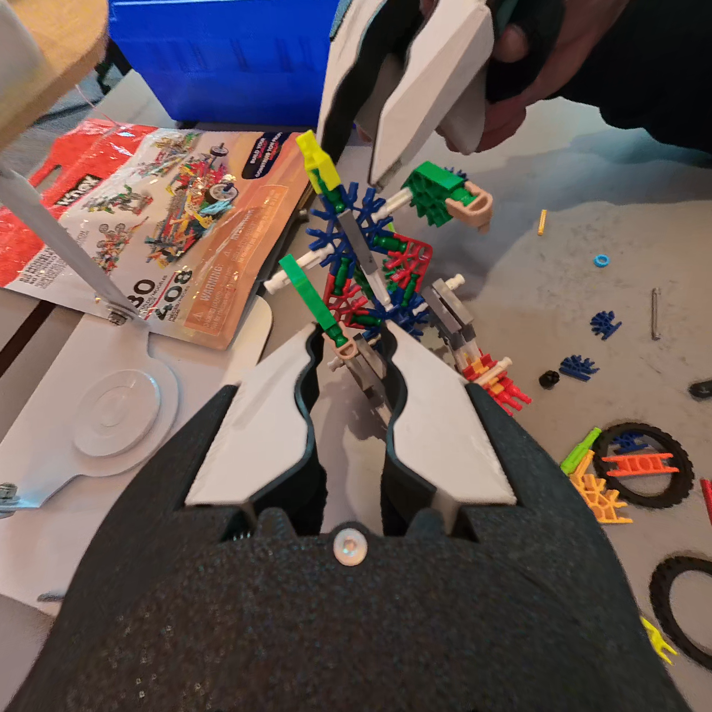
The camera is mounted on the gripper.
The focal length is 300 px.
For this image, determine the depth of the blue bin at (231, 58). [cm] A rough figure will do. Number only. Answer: 29
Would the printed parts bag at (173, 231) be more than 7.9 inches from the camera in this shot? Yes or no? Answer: yes
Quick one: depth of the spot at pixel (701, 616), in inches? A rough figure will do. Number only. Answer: 6
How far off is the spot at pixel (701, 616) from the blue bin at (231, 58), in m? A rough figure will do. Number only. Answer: 0.52
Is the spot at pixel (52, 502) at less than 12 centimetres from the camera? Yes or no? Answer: no
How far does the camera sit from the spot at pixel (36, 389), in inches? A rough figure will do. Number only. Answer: 9
